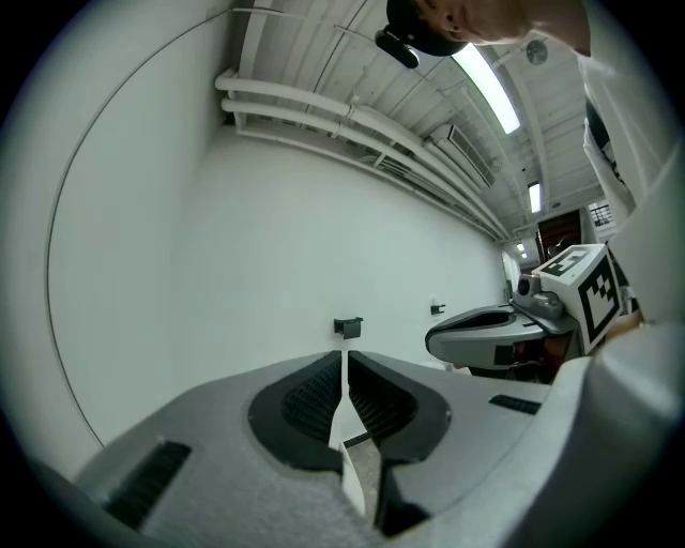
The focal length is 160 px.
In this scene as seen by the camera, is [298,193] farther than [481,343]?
Yes

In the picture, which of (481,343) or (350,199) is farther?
(350,199)

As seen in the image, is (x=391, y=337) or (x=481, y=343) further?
(x=391, y=337)

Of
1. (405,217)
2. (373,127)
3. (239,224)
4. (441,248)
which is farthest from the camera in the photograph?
(441,248)

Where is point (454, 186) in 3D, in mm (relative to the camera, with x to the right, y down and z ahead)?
(1496, -1141, 1751)

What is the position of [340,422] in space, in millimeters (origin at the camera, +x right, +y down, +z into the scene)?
(-7, 1092, 924)

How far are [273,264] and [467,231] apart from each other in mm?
3226

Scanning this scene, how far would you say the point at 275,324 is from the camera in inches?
35.39

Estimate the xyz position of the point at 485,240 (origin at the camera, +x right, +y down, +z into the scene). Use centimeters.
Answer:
(341.7, -76.3, 307.2)

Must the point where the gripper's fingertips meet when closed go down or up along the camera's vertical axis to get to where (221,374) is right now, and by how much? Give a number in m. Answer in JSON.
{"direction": "down", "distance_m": 0.521}

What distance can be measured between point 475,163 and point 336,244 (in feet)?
6.32

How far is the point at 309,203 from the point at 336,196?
0.866ft

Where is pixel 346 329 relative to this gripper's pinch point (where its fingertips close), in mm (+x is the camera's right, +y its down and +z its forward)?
(19, 308, 880)

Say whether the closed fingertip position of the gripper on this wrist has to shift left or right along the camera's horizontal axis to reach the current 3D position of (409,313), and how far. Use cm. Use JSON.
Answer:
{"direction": "right", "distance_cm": 61.5}

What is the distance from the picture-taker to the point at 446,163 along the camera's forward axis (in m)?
1.40

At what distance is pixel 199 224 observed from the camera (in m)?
0.79

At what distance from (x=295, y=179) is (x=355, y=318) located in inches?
44.78

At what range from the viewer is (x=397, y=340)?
128.7 cm

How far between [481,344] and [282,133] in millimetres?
1847

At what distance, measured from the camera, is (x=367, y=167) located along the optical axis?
1414 millimetres

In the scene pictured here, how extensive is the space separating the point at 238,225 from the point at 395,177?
1630mm

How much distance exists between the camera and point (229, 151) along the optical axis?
0.93 m

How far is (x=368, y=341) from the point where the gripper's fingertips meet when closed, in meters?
1.17

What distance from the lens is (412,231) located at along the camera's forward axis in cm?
166.1

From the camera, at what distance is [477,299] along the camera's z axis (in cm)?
223.8

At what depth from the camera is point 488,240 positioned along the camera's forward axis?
3242 mm

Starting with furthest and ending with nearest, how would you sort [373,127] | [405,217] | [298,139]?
1. [405,217]
2. [298,139]
3. [373,127]
